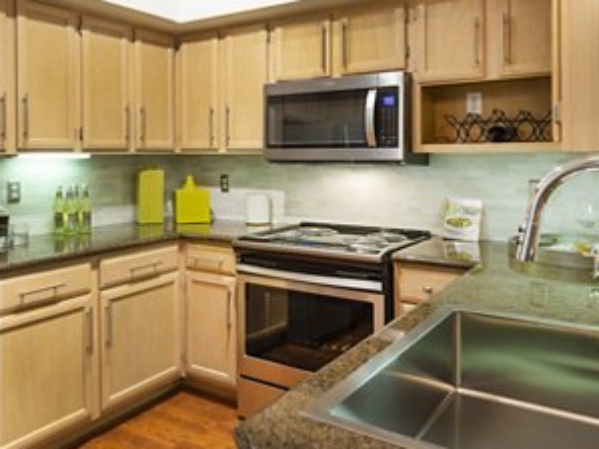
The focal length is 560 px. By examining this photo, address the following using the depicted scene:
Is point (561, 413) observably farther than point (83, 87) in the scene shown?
No

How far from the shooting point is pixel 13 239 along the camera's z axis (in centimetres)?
252

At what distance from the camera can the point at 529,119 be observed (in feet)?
8.65

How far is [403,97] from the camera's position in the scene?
254cm

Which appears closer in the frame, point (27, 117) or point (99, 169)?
point (27, 117)

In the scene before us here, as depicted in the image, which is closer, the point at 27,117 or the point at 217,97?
the point at 27,117

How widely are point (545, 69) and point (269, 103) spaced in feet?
4.06

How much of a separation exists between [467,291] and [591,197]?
127 centimetres

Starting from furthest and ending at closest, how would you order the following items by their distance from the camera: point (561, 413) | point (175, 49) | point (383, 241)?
point (175, 49)
point (383, 241)
point (561, 413)

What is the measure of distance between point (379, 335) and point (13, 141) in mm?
1839

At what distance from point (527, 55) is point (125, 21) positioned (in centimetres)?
196

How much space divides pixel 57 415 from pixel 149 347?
0.58 metres

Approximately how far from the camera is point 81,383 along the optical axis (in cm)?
247

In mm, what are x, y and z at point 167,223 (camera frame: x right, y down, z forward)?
(-826, -10, 3404)

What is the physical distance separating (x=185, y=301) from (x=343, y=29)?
5.37ft

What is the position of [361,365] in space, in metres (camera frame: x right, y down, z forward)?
(0.11, 0.26, 1.12)

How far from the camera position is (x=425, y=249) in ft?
8.37

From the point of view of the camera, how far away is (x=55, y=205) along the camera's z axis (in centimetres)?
286

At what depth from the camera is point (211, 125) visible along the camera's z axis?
312cm

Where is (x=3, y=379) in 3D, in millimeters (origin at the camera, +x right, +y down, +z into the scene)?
(-1167, 609, 2126)

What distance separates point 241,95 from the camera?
3.04 metres

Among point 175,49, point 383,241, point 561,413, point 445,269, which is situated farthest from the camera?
point 175,49

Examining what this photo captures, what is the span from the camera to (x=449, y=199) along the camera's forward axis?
2915 millimetres
